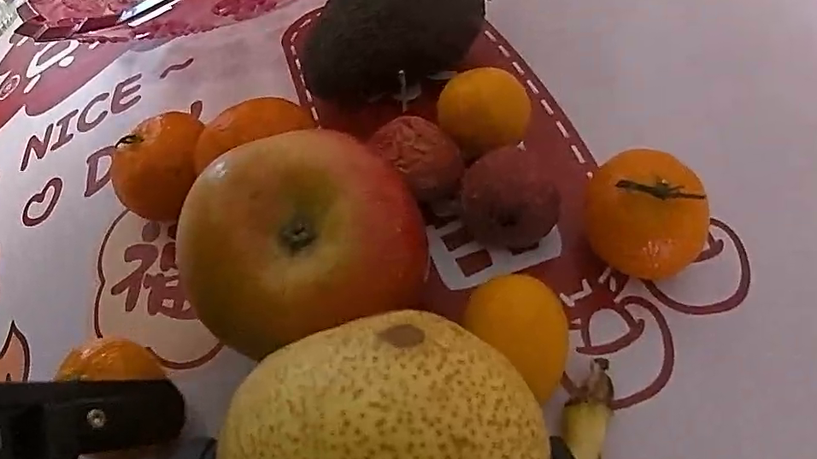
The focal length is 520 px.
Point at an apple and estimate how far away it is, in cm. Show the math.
Location: (301, 232)
Opposite edges: (180, 276), (412, 197)
Apparent size = √((412 − 180)² + (276 − 197)²) = 245 px
Physical size ≈ 6.2 cm
Distance from the camera = focal length × physical size ÷ apparent size = 520 × 6.2 ÷ 245 = 13.2 cm
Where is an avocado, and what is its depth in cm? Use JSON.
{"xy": [406, 16], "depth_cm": 16.6}
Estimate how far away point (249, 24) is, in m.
0.26
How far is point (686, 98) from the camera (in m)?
0.18
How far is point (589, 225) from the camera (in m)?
0.14
